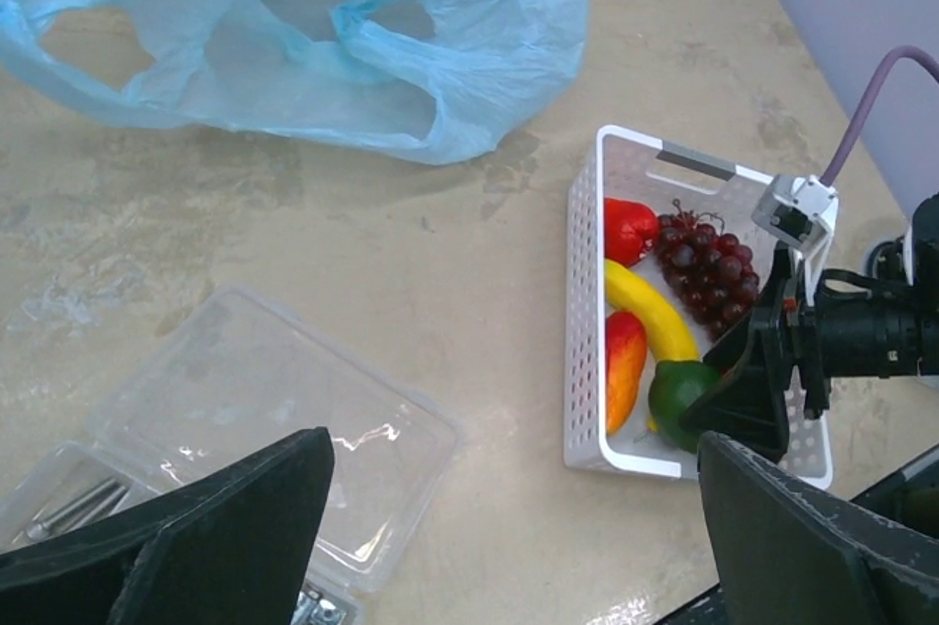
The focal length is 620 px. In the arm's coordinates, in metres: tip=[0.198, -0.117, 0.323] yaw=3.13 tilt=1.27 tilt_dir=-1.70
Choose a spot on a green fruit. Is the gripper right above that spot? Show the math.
Green fruit: at (686, 378)
Going straight down, the gripper lands at: (360, 548)
Error right in the image: about 0.225 m
Error up in the image: about 0.131 m
Image right, in the arm's axes = (cos(yaw), sin(yaw)) = (cos(3.13), sin(3.13)) = (-1.000, 0.012)
Image up, in the arm's axes = (-sin(yaw), cos(yaw)) = (-0.012, -1.000)
Move = error right * image right + error up * image up = 0.225 * (-1.000, 0.012) + 0.131 * (-0.012, -1.000) = (-0.227, -0.128) m
Target = tip + move = (0.198, -0.117) + (-0.227, -0.128) = (-0.029, -0.245) m
Length of the move = sqrt((-0.227)^2 + (-0.128)^2) = 0.261 m
Lined up (within 0.02 m)? 0.261 >= 0.02, so no
